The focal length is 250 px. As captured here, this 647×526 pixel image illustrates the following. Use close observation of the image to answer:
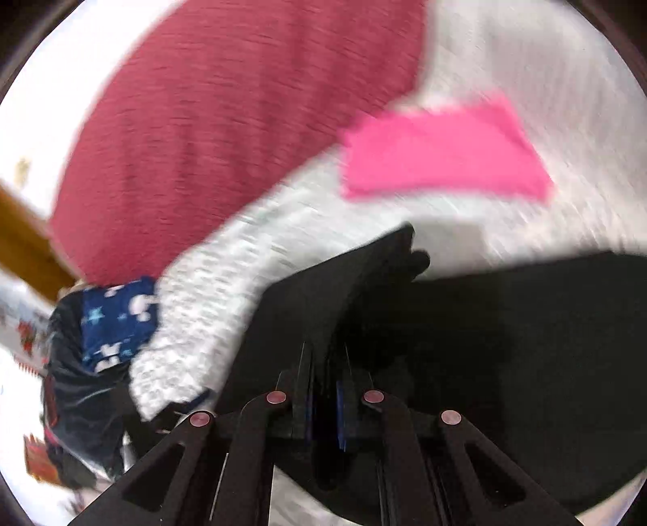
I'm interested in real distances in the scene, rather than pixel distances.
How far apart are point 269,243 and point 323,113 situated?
0.236m

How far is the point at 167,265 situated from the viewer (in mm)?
590

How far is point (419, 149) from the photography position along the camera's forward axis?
11.23 inches

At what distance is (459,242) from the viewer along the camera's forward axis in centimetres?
24.2

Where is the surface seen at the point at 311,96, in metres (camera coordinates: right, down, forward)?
(-0.021, -0.291, 0.322)

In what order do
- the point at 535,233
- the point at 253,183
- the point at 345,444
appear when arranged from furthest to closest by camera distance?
the point at 253,183
the point at 535,233
the point at 345,444

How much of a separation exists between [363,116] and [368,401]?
41.8cm

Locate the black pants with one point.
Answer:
(485, 344)

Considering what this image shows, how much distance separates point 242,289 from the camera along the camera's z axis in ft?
1.254

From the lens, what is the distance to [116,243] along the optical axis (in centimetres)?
50.9

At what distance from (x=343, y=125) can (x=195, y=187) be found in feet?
1.023

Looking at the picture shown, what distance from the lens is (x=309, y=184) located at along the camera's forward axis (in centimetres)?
39.3

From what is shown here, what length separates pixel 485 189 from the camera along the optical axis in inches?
9.57

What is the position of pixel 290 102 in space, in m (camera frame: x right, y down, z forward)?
(-0.055, -0.284, 0.326)

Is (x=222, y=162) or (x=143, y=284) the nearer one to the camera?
(x=222, y=162)

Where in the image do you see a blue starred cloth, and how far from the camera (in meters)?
[117,320], 0.493 meters

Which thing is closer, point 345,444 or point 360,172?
point 345,444

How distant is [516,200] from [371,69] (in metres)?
0.296

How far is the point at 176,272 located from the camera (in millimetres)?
541
